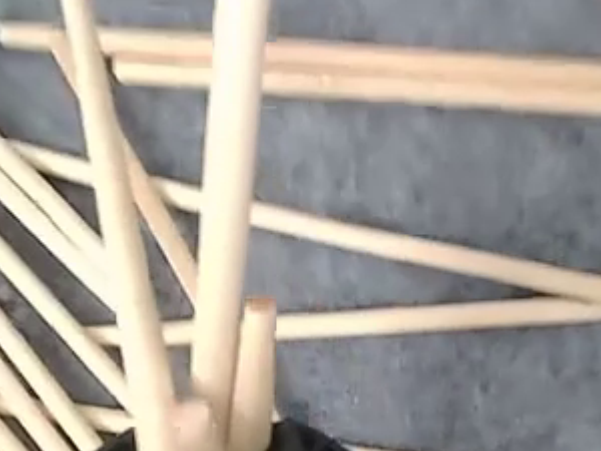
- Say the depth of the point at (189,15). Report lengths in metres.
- about 0.228m
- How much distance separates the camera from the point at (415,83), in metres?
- about 0.219m
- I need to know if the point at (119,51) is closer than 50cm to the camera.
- yes
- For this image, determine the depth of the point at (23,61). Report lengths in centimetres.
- about 23.0cm
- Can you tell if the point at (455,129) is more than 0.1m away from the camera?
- yes
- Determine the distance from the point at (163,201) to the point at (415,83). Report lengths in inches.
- about 2.7in
